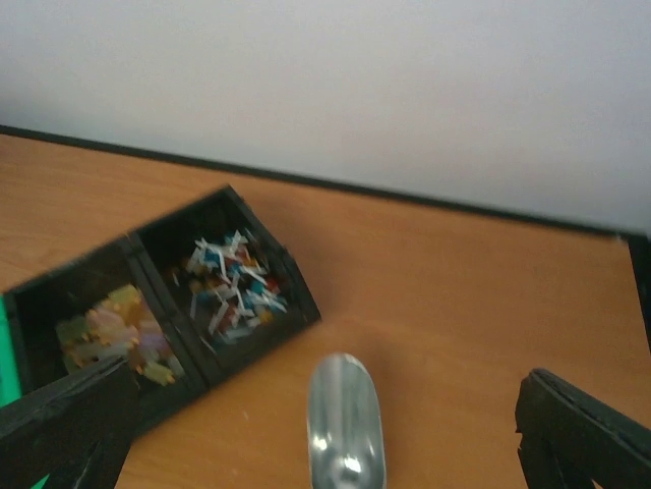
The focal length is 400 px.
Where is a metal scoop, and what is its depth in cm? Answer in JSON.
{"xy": [346, 423], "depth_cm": 30.5}
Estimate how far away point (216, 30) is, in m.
0.46
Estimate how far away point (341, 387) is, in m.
0.32
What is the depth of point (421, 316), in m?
0.42
